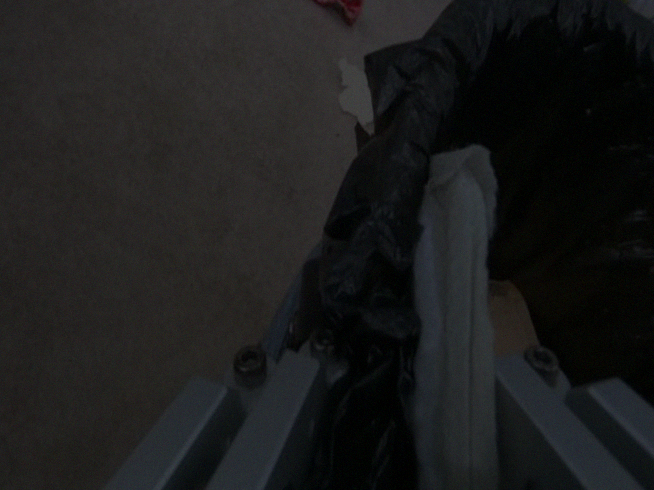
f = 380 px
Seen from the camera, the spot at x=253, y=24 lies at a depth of seventy-one centimetres.
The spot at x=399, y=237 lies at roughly ten centimetres from the camera.
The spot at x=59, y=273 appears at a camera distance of forty centimetres.
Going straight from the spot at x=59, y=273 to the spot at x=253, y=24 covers forty-eight centimetres.
